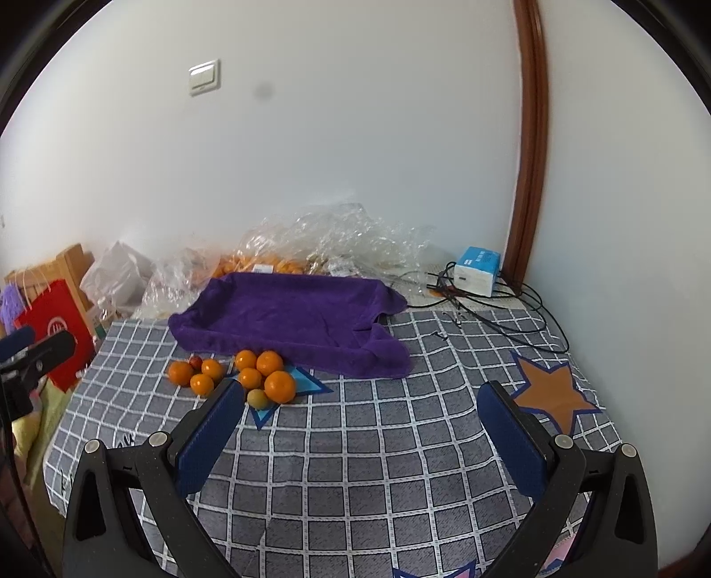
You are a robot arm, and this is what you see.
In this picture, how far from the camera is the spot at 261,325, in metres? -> 0.461 metres
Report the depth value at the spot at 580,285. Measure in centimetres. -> 43.1 centimetres
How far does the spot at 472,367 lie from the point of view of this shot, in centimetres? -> 38.0 centimetres
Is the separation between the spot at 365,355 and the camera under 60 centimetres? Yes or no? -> yes
